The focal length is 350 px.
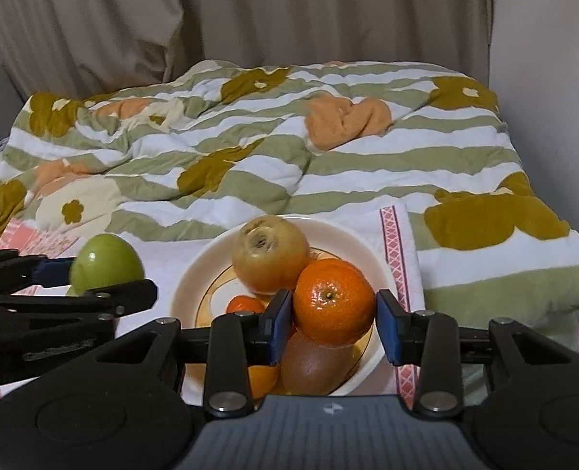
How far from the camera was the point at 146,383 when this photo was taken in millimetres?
64

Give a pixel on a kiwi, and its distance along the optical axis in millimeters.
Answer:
(312, 362), 240 millimeters

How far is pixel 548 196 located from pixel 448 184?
1.326 feet

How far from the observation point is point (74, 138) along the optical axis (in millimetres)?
963

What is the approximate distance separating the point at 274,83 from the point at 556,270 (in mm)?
986

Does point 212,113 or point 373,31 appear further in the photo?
point 373,31

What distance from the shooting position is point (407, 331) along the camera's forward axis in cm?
9.9

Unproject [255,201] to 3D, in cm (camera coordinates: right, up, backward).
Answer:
(-6.4, 6.3, -67.4)

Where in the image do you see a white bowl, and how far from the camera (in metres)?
(197, 273), 0.341 metres

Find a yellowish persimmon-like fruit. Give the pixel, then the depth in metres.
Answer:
[271, 253], 0.297 metres

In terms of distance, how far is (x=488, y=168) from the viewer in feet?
2.108

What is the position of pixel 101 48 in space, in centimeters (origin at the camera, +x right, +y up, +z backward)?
(-78.5, 72.4, -116.6)

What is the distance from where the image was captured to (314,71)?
3.590 feet

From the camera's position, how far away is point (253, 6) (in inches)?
45.25

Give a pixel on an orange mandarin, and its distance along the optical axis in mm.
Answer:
(334, 294), 132 mm

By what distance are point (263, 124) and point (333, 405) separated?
0.888 metres

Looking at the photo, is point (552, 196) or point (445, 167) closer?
point (445, 167)

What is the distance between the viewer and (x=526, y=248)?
1.331 feet

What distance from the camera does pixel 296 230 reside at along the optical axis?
314 millimetres

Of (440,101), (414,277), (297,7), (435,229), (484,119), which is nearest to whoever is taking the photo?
(414,277)
